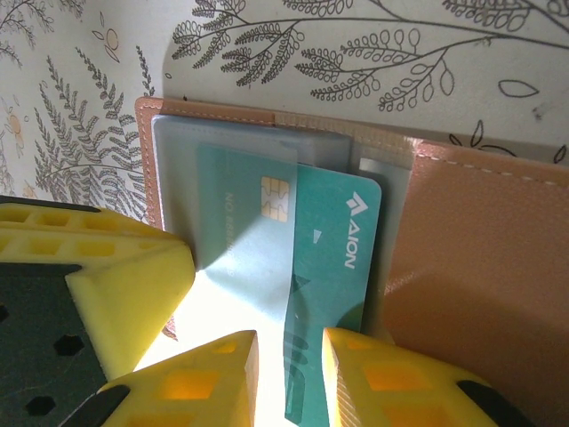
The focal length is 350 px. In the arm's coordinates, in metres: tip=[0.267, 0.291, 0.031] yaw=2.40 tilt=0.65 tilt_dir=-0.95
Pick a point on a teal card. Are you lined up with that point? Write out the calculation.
Teal card: at (332, 267)
Where the gripper would land if lowered straight down: (303, 334)
Error right in the picture: about 0.009 m
Error up in the picture: about 0.024 m
Picture right, in the arm's axes = (cos(yaw), sin(yaw)) = (cos(2.40), sin(2.40)) = (-0.737, 0.675)
Picture up, in the arm's axes = (-sin(yaw), cos(yaw)) = (-0.675, -0.737)
Move = error right * picture right + error up * picture up = 0.009 * (-0.737, 0.675) + 0.024 * (-0.675, -0.737) = (-0.023, -0.012) m
New position = tip + move = (0.267, 0.291) + (-0.023, -0.012) = (0.244, 0.279) m
Length of the move = sqrt((-0.023)^2 + (-0.012)^2) = 0.026 m
Lined up (within 0.02 m)? 0.026 >= 0.02, so no
